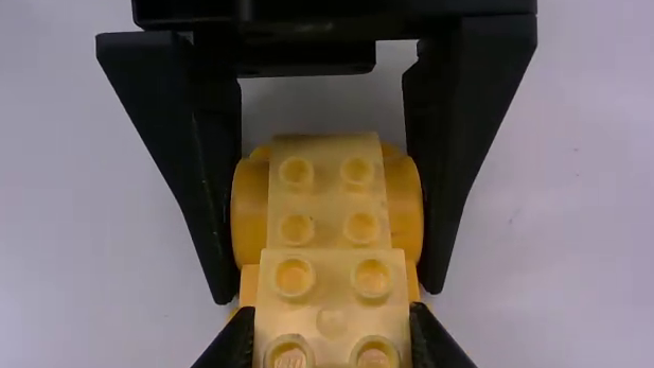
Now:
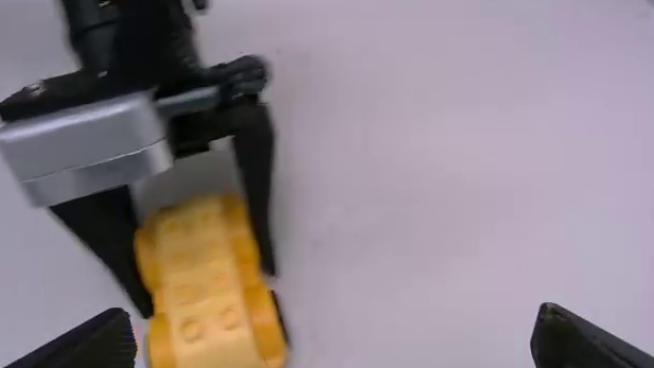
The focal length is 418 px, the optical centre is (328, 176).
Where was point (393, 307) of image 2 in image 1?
out of view
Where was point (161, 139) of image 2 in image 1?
moved
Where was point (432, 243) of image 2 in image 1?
out of view
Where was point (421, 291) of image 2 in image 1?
out of view
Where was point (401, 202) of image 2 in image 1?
out of view
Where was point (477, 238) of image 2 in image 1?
out of view
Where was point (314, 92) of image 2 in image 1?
[550, 20]
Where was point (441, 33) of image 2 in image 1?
out of view
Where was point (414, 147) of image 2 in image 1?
out of view
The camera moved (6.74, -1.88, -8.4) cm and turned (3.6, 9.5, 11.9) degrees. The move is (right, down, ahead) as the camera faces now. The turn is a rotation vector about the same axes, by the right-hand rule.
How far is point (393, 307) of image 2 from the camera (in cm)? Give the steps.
Same point in image 1: out of view, so can't triangulate
Depth ≈ 22.2 cm
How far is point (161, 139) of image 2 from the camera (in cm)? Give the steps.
Same point in image 1: it moved, so can't triangulate
Depth ≈ 14.1 cm
